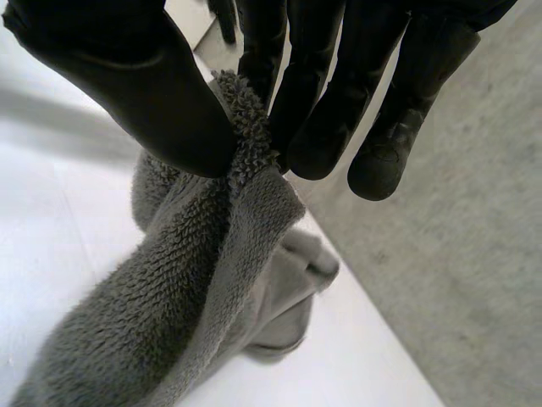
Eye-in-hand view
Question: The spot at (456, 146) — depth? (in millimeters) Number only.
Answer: 628

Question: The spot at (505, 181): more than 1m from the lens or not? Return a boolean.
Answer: false

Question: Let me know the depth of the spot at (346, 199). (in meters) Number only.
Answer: 0.745

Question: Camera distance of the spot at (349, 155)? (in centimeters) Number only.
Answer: 74.2

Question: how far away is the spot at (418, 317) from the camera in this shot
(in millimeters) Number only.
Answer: 661

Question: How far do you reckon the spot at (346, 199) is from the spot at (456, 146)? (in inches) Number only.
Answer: 9.4

